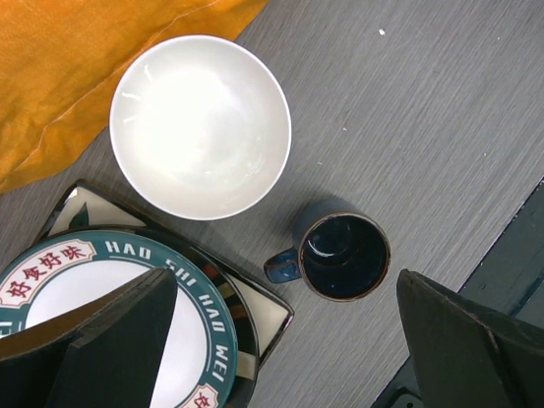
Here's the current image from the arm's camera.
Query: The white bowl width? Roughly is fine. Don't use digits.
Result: twelve centimetres
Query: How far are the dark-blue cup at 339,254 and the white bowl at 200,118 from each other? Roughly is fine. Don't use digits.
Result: fifteen centimetres
